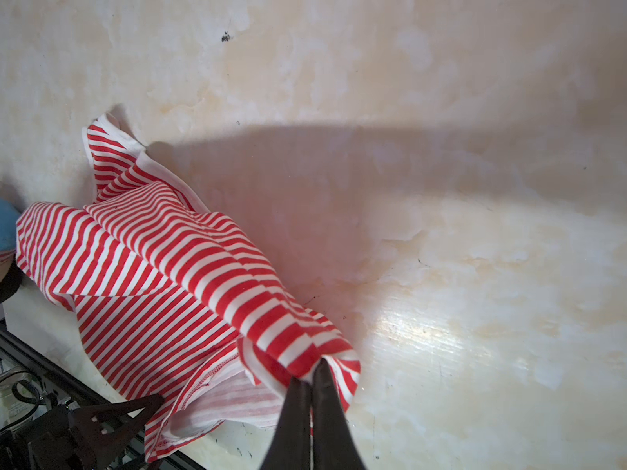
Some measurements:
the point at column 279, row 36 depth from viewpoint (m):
0.18
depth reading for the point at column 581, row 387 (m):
0.15
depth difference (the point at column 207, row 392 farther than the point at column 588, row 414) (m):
0.11
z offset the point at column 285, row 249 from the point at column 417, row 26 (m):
0.06
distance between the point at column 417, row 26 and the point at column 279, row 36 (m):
0.09
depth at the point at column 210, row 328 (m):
0.25
